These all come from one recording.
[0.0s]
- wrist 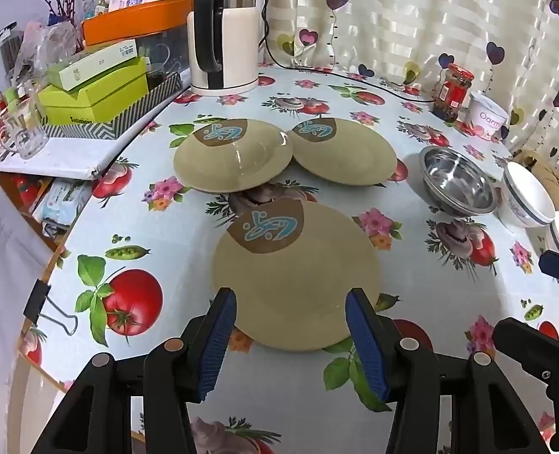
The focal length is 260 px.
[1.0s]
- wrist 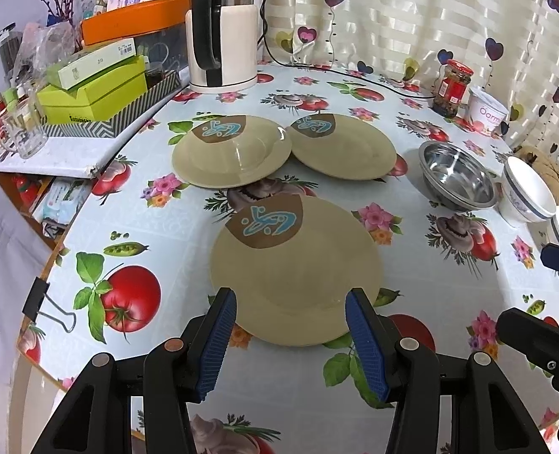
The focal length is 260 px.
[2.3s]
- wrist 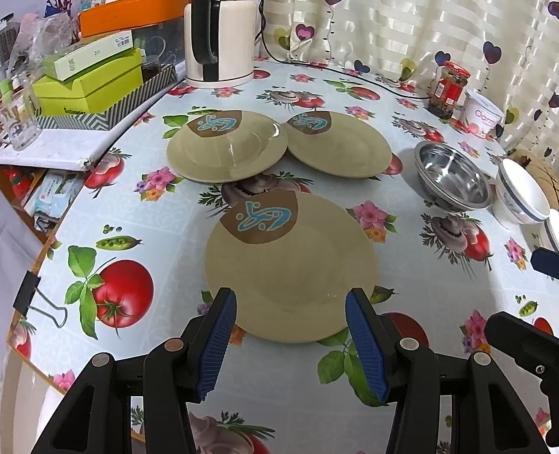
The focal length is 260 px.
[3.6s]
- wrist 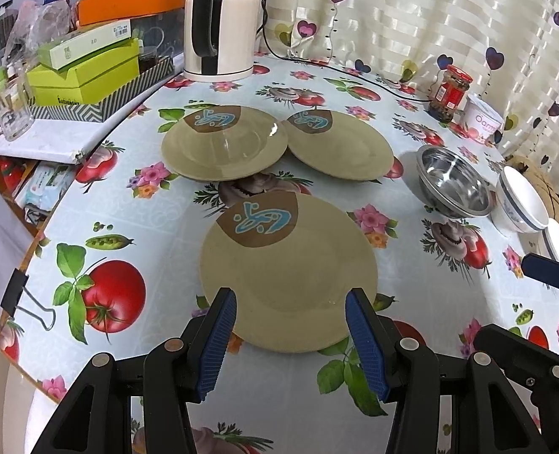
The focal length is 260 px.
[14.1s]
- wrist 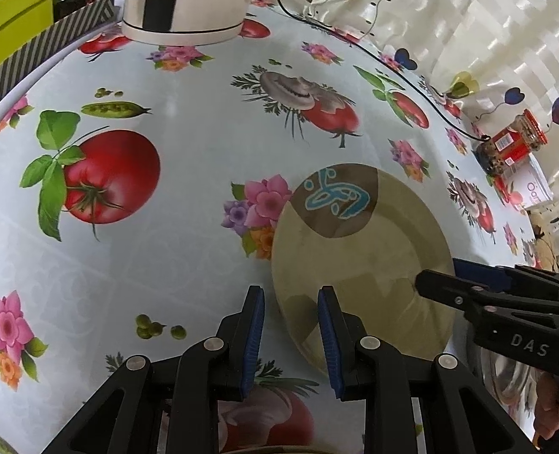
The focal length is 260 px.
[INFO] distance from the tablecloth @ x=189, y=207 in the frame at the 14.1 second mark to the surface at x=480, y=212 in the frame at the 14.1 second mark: 13 inches
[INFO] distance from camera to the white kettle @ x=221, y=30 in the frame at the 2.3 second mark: 14 inches
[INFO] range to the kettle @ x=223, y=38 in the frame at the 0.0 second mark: 14 inches
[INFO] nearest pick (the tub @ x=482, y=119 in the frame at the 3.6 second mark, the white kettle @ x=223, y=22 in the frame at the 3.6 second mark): The white kettle
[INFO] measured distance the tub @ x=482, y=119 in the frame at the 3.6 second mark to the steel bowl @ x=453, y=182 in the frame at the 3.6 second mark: 12 inches
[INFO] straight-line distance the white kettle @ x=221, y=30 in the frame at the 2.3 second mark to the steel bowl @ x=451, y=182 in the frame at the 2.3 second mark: 18 inches
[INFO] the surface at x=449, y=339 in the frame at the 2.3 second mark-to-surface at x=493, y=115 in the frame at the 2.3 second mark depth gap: 8 inches
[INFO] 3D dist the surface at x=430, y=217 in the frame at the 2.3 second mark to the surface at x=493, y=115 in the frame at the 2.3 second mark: 16 inches
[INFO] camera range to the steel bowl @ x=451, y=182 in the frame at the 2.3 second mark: 12 inches
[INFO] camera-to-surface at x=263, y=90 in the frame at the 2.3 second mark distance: 17 inches
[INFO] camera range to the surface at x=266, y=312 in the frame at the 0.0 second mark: 8 inches
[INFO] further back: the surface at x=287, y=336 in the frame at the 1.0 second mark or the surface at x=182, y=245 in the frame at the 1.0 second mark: The surface at x=182, y=245 in the frame at the 1.0 second mark
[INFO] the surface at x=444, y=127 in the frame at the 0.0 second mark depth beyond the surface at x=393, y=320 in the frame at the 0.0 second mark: 10 inches
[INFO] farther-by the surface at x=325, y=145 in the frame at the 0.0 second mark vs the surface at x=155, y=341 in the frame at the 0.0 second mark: 6 inches
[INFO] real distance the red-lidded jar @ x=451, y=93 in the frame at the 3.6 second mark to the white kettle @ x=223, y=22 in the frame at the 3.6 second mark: 19 inches
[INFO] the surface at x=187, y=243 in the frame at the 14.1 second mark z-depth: 5 inches
